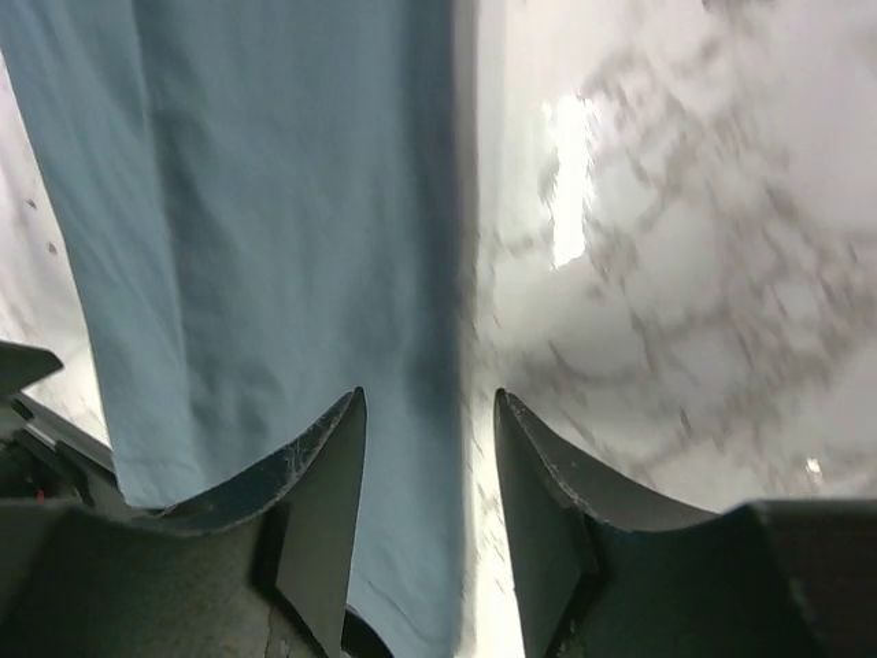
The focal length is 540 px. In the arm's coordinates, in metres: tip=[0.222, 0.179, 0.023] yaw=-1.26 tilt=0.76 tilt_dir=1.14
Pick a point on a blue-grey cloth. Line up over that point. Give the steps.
Blue-grey cloth: pixel (244, 158)
Spot straight below the gripper: (457, 384)
Offset right in the image ~ -0.081 m
Offset up in the image ~ 0.062 m
Image right, in the arm's axes = (cos(yaw), sin(yaw)) = (cos(-1.26), sin(-1.26)) = (0.306, -0.952)
Image up, in the arm's axes = (-sin(yaw), cos(yaw)) = (0.952, 0.306)
Move = offset right * image right + offset up * image up = -0.081 * (0.306, -0.952) + 0.062 * (0.952, 0.306) = (0.034, 0.096) m
Goal = tip + move = (0.222, 0.179) + (0.034, 0.096) = (0.256, 0.275) m
Length of the move = sqrt(0.034**2 + 0.096**2) = 0.102 m
Lined up before moving (within 0.02 m)? 0.102 >= 0.02, so no
